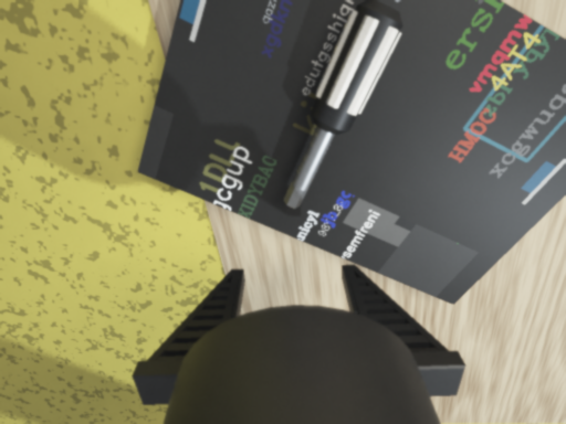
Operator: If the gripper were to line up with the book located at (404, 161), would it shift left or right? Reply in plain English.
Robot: Pretty sure it's right.
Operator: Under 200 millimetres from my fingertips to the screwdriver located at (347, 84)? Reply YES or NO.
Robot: YES
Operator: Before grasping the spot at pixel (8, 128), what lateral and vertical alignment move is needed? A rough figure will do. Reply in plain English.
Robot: Adjust 139 millimetres to the left and 51 millimetres up.
